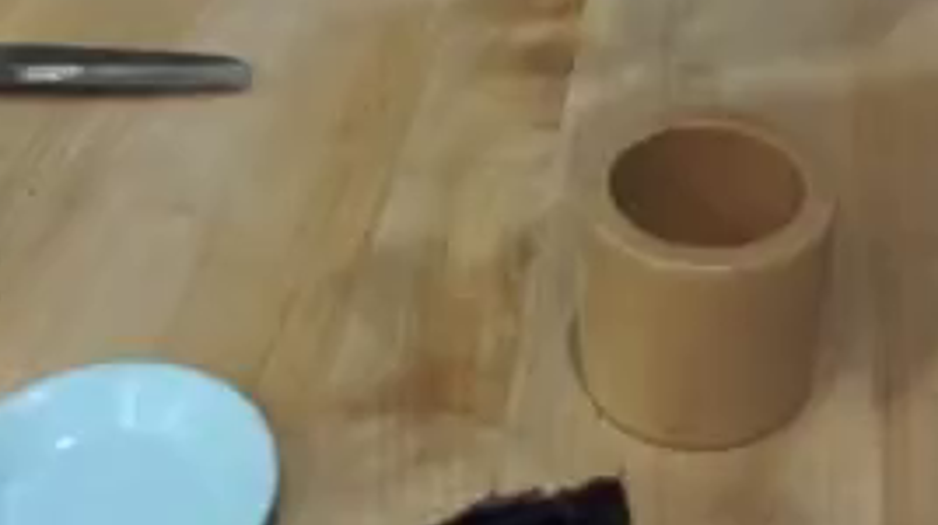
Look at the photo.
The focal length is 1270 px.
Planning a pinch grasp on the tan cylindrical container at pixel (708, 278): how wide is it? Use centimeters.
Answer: About 5.4 cm
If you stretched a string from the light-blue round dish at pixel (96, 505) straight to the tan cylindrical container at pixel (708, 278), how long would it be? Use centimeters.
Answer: About 14.6 cm
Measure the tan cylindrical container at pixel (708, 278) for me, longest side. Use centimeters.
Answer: About 7.8 cm
